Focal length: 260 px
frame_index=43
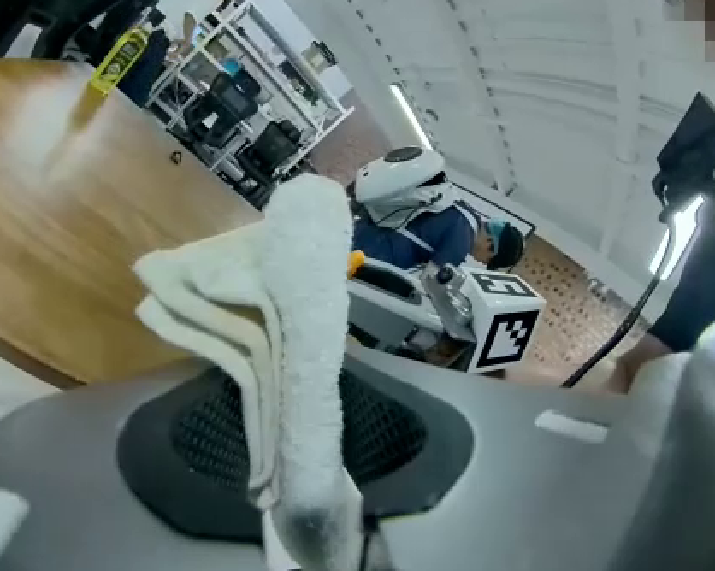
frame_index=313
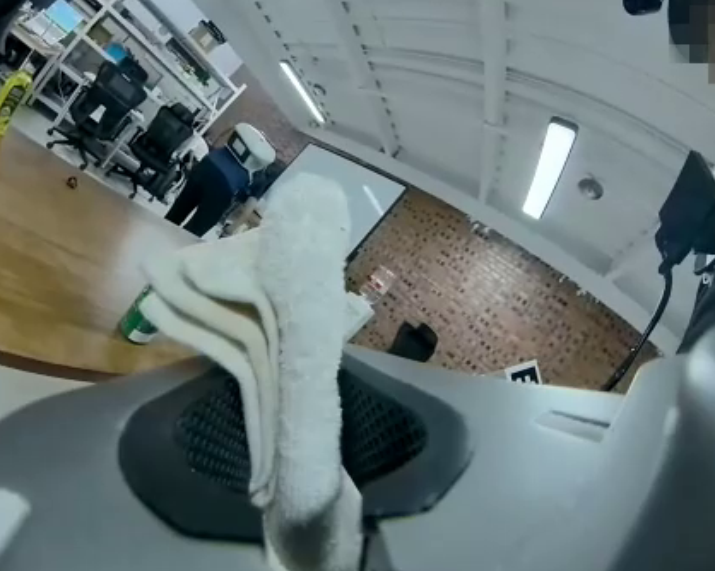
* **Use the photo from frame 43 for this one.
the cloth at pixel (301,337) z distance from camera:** 0.086 m
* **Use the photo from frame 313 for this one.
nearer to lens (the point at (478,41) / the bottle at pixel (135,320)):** The bottle at pixel (135,320)
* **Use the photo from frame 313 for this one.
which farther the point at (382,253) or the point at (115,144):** The point at (382,253)
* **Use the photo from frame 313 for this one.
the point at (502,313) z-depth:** 2.831 m
